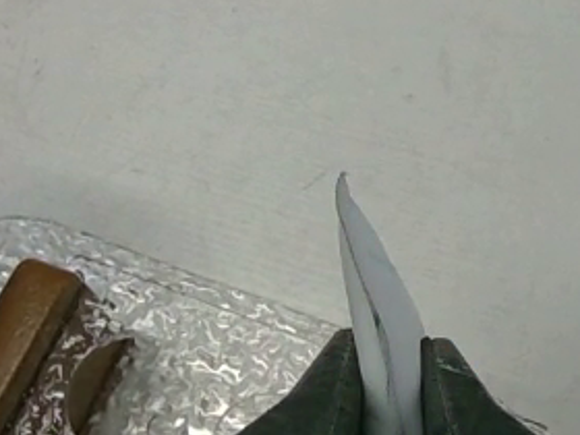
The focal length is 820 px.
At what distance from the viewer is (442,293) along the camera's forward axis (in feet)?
1.125

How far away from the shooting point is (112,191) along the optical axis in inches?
14.91

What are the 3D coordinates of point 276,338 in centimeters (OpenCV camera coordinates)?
(-0.5, 5.0, 34.0)

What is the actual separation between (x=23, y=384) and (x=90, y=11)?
8.62 inches

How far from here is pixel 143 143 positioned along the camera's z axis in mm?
388

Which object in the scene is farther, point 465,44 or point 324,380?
point 465,44

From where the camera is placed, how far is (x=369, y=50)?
39.9 cm

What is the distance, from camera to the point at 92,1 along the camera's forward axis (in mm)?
425

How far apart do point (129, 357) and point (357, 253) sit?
23.2 centimetres

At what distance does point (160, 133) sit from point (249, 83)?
0.048 m

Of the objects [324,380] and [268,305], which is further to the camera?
[268,305]

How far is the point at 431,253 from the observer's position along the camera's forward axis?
1.153 feet

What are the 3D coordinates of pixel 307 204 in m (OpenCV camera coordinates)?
(0.009, -0.006, 0.367)

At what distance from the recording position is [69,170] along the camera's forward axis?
1.265 ft

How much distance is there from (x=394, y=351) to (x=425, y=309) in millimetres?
234

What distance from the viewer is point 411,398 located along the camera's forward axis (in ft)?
0.360
